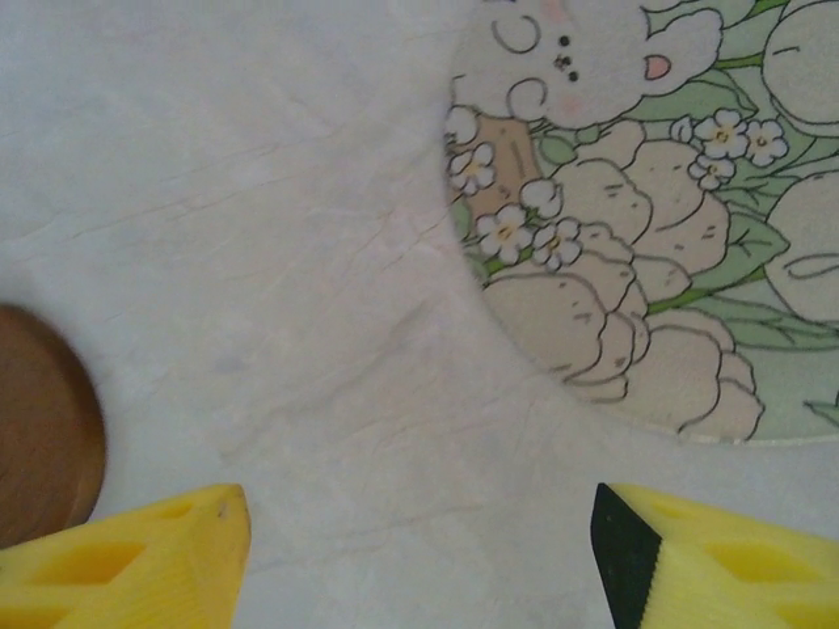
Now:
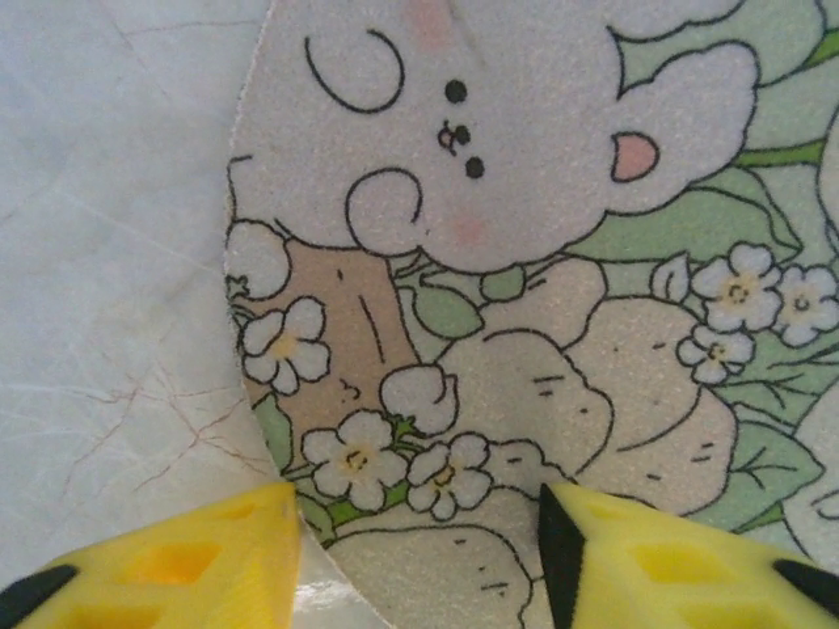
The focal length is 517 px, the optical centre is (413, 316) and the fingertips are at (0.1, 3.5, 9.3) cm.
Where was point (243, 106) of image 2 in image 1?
[461, 53]
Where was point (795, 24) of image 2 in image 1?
out of view
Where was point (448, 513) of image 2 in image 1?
[555, 266]
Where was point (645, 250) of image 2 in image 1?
[666, 114]
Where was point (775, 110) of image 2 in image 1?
[733, 40]
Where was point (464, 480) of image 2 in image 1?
[565, 246]
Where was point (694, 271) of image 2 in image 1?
[695, 125]
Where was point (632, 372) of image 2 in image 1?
[662, 183]
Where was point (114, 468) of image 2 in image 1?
[374, 256]
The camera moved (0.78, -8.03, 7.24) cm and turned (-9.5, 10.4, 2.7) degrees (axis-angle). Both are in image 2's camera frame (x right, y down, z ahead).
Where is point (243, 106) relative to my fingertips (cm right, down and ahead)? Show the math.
Match in image 1: (461, 53)
Lens distortion: small
With the camera's turn undone = (461, 53) rotated by (9.5, -10.4, -2.7) degrees = (351, -67)
Shift in y = -67 - 106 = -173 px
Pixels from centre = -67 - 316 = -383 px
Depth = (focal length × move down - pixels from centre × move ahead) / shift = (517 × (-8.03) - (-383) × 7.24) / (-173) = (-4151.51 - (-2772.92)) / (-173) = -1378.59 / (-173) = 8.0 cm
Right of the camera = (x - centre x) × depth / focal length = (243 - 413) × 8.0 / 517 = -2.6 cm
Down from the camera = (y - centre y) × depth / focal length = (106 - 316) × 8.0 / 517 = -3.2 cm
From the fingertips = (right, down, depth) - fingertips = (-2.6, -3.2, 8.0) - (0.1, 3.5, 9.3) = (-2.7, -6.7, -1.3) cm
Between the fingers? no
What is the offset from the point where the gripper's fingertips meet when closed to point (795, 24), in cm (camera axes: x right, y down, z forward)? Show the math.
Match in image 1: out of view, so can't triangulate
Estimated depth ≈ 7.6 cm
Right of the camera = (x - centre x) × depth / focal length = (795 - 413) × 7.6 / 517 = 5.6 cm
Down from the camera = (y - centre y) × depth / focal length = (24 - 316) × 7.6 / 517 = -4.3 cm
From the fingertips = (right, down, depth) - fingertips = (5.6, -4.3, 7.6) - (0.1, 3.5, 9.3) = (5.5, -7.8, -1.7) cm
Between the fingers? no
